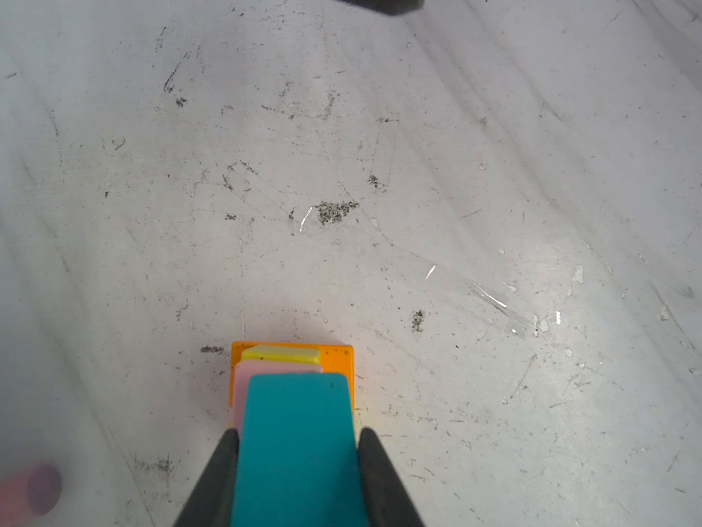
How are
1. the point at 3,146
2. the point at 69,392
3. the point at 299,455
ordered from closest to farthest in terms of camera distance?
the point at 299,455
the point at 69,392
the point at 3,146

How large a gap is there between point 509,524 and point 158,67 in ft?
1.194

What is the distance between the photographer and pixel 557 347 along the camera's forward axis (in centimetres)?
22.1

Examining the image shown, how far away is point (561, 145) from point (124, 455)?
33.5 cm

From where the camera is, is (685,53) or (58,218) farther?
(685,53)

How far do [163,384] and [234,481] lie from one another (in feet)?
0.542

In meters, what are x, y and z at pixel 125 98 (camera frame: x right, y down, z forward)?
(-0.175, -0.120, 0.241)

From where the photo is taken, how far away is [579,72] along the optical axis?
9.81 inches

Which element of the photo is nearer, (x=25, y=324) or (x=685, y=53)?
(x=25, y=324)

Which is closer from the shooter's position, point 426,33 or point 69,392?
point 69,392

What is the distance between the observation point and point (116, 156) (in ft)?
0.765

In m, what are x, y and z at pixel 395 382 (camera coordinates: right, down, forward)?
(0.025, 0.067, 0.215)

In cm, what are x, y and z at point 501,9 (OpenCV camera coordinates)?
(10.3, -16.7, 25.6)

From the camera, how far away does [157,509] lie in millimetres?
199

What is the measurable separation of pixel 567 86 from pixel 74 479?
40.0 cm

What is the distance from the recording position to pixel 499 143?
24.0 centimetres

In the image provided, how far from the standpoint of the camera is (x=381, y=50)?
0.820ft

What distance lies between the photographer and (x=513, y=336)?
222mm

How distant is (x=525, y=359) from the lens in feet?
0.721

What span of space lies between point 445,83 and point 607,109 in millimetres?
101

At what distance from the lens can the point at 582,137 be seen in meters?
0.242

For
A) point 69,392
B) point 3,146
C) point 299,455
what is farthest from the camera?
point 3,146
